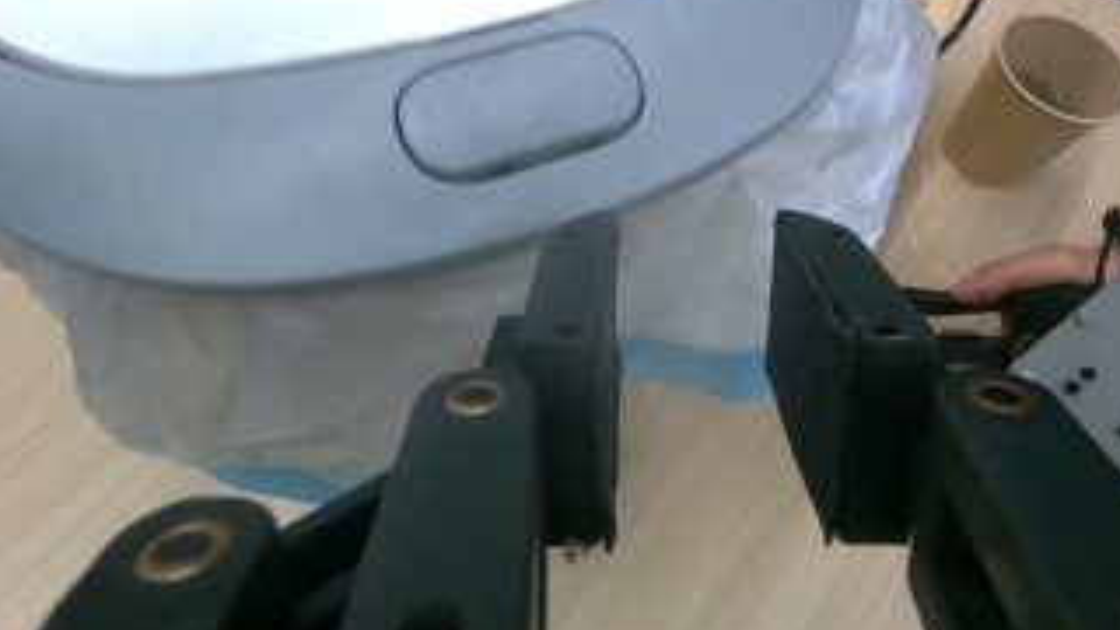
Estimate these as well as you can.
Judging by eye, the brown paper cup is 41 cm from the camera.
A gripper closing on the brown paper cup needs an opening of about 6 cm.
